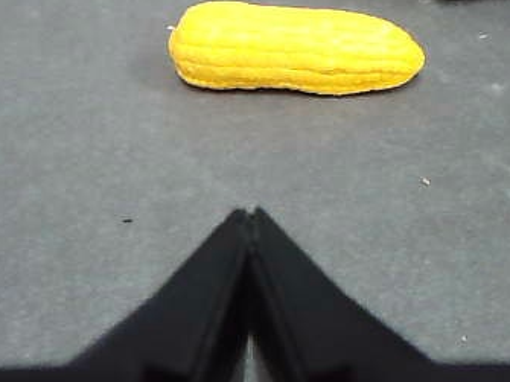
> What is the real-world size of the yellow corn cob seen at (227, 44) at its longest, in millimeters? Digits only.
135
